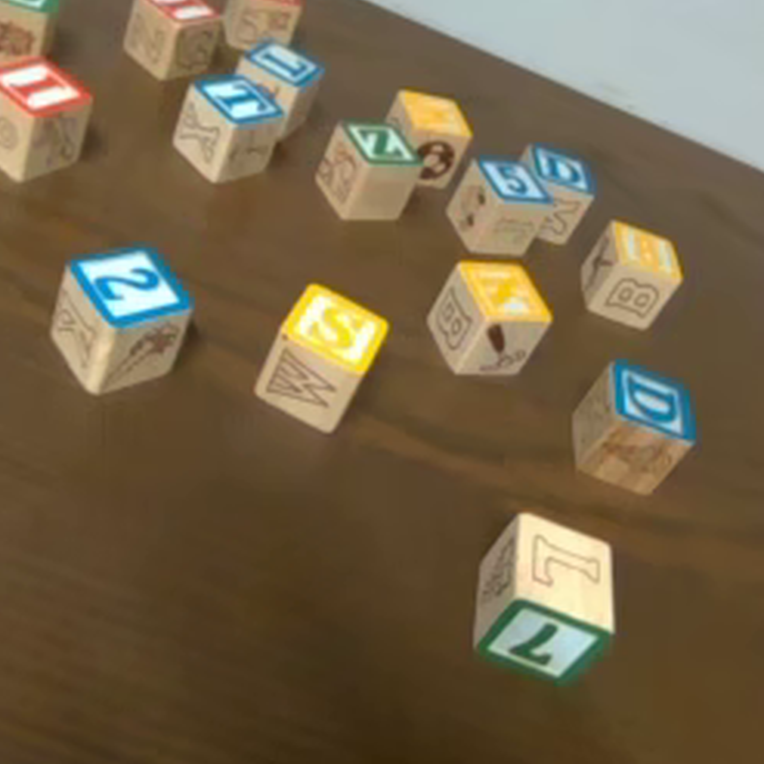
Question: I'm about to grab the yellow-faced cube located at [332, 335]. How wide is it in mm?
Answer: Somewhere near 28 mm.

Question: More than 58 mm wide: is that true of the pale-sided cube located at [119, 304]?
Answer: No.

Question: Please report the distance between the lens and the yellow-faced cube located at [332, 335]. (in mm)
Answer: It's 319 mm away.

